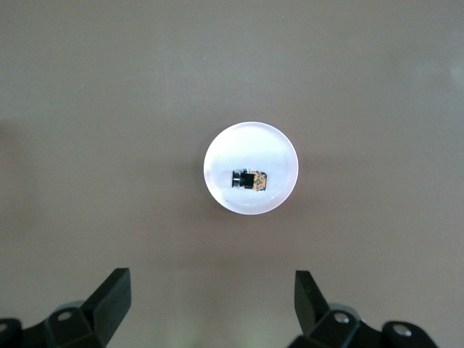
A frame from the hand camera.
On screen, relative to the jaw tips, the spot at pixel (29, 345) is lower.
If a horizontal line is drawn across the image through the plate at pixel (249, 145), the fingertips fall below it.
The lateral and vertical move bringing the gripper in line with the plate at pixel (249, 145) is 1.7 inches right and 2.9 inches up.
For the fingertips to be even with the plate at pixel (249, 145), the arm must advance 15.8 inches.
